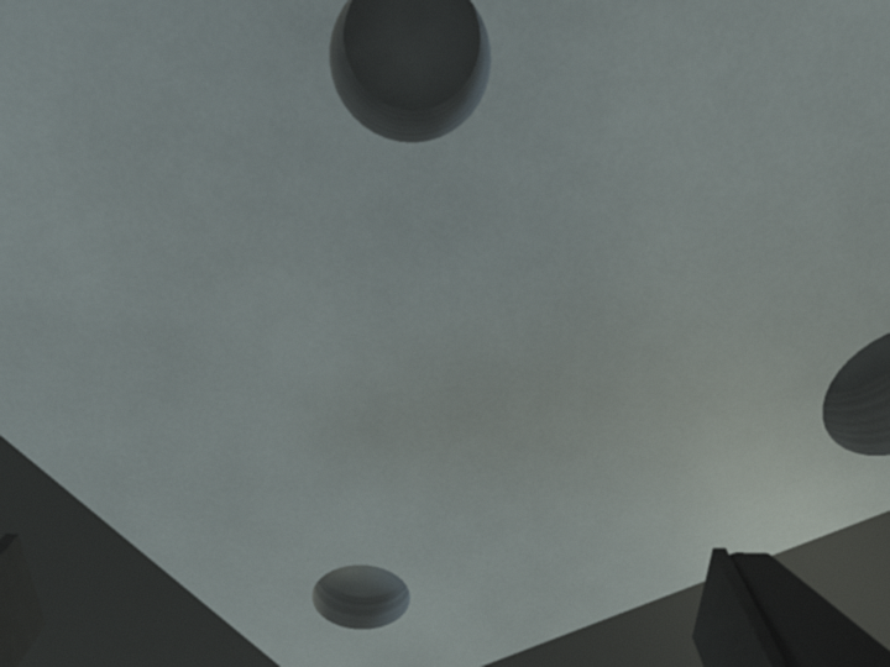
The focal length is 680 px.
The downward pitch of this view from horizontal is 59 degrees.
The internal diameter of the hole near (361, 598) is 20 mm.
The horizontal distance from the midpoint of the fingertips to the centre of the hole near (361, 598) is 42 mm.
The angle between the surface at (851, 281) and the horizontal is 0 degrees.
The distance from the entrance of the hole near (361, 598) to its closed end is 8 mm.
